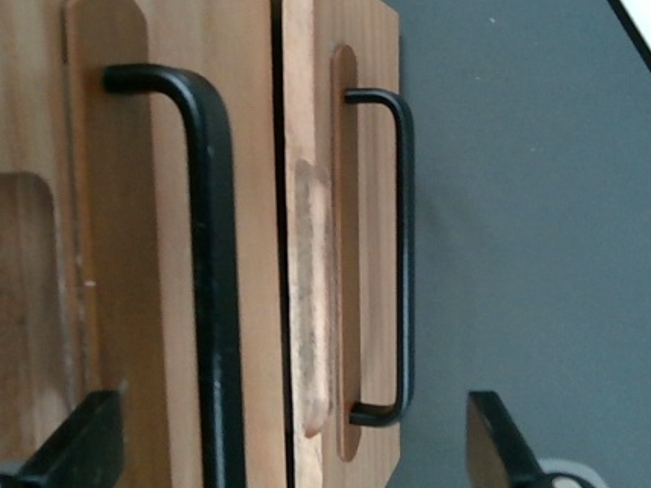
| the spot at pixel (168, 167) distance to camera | 17.4cm |
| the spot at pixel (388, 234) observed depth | 34.7cm |
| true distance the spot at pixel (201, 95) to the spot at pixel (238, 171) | 8.5cm |
